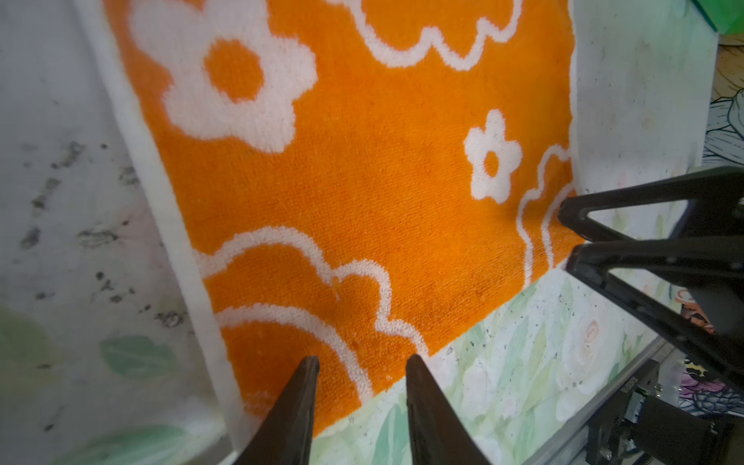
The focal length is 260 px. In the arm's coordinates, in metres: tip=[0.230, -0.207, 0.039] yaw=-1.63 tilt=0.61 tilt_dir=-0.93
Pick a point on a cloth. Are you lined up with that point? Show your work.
Cloth: at (347, 139)
Going straight down, the gripper lands at: (335, 344)
Gap right in the image ≈ 0.004 m
Gap up in the image ≈ 0.081 m
Image right, in the arm's axes = (cos(yaw), sin(yaw)) = (cos(-1.63), sin(-1.63)) = (-0.059, -0.998)
Image up, in the arm's axes = (-sin(yaw), cos(yaw)) = (0.998, -0.059)
Move = gap right * image right + gap up * image up = 0.004 * (-0.059, -0.998) + 0.081 * (0.998, -0.059) = (0.081, -0.009) m
Target = tip + move = (0.230, -0.207) + (0.081, -0.009) = (0.311, -0.216) m
Distance to move = sqrt(0.081^2 + (-0.009)^2) = 0.081 m
Lined up (within 0.02 m)? 0.081 >= 0.02, so no
